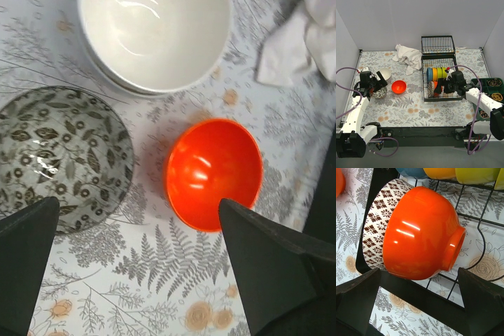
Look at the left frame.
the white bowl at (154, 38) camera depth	25.7 cm.
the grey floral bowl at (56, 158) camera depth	24.9 cm.
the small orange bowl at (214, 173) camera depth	30.5 cm.
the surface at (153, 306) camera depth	32.0 cm.
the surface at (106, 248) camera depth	28.8 cm.
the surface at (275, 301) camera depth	9.1 cm.
